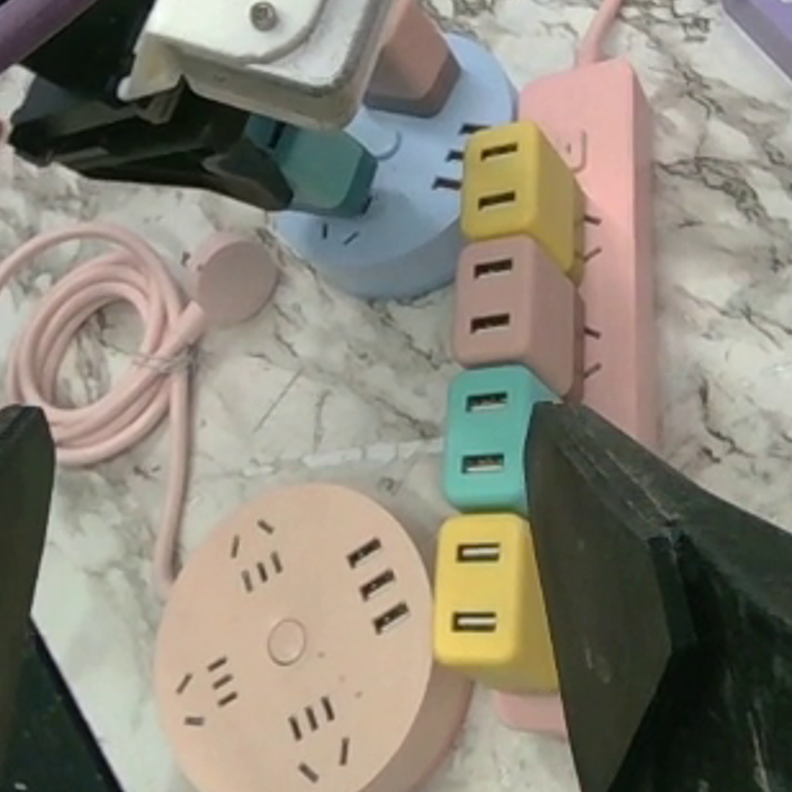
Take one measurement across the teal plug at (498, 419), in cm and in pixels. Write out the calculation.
Physical size ≈ 4.0 cm
Edges: (488, 510), (504, 367)
Apparent size = √((504 − 488)² + (510 − 367)²) = 144 px
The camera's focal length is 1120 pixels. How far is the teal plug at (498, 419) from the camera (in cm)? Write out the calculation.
Distance from the camera = focal length × physical size / apparent size = 1120 × 4.0 / 144 = 31.1 cm
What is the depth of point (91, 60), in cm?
29.3
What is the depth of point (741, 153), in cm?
39.0
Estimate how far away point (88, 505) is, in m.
0.473
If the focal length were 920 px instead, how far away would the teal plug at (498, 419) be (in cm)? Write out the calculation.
Distance from the camera = focal length × physical size / apparent size = 920 × 4.0 / 144 = 25.6 cm
